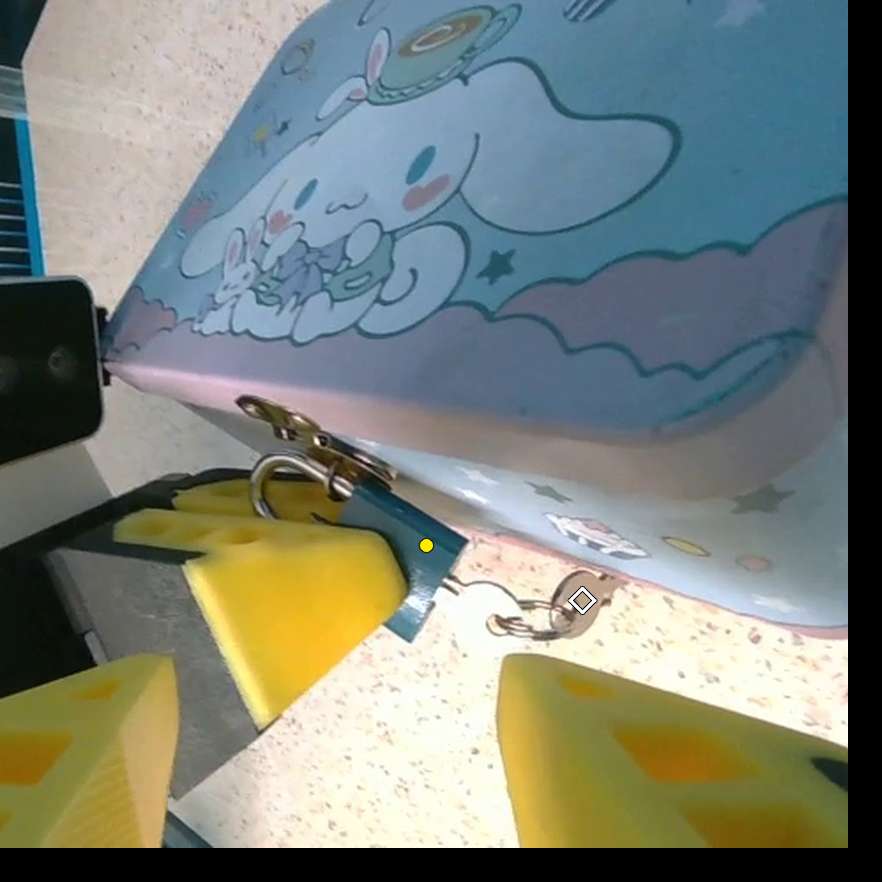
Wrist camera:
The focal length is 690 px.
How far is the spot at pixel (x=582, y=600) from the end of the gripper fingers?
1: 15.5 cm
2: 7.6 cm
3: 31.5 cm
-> 1
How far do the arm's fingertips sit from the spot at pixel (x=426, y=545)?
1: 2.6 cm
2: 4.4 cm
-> 2
